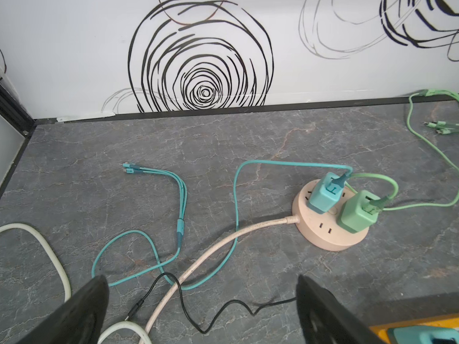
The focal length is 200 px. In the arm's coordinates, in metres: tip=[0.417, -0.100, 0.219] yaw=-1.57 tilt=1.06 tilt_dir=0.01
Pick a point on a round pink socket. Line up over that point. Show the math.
Round pink socket: at (331, 223)
Going straight down, the gripper lands at: (201, 305)
Offset right in the image ≈ 0.188 m
Offset up in the image ≈ 0.091 m
Image right, in the arm's axes = (cos(yaw), sin(yaw)) = (cos(-1.57), sin(-1.57)) = (0.001, -1.000)
Image up, in the arm's axes = (-sin(yaw), cos(yaw)) = (1.000, 0.001)
Move = offset right × image right + offset up × image up = 0.188 × (0.001, -1.000) + 0.091 × (1.000, 0.001) = (0.091, -0.188) m
New position = tip + move = (0.417, -0.100) + (0.091, -0.188) = (0.508, -0.288) m
Distance to move = √(0.091² + (-0.188)²) = 0.209 m
Lined up to begin with (within 0.02 m)? 0.209 ≥ 0.02, so no
